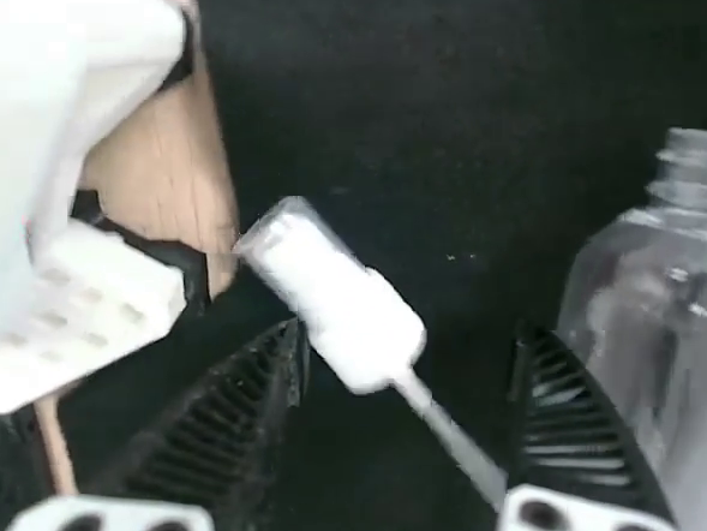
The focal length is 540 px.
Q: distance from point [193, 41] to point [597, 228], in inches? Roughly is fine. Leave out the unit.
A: 4
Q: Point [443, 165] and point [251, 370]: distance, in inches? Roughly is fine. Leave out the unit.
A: 2
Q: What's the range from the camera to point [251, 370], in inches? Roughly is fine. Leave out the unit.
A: 4
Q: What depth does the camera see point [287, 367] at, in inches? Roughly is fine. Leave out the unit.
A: 5
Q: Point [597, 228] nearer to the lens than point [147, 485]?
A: no
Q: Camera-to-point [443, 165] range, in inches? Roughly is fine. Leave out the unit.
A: 5
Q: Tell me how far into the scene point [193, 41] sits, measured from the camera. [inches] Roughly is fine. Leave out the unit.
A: 4
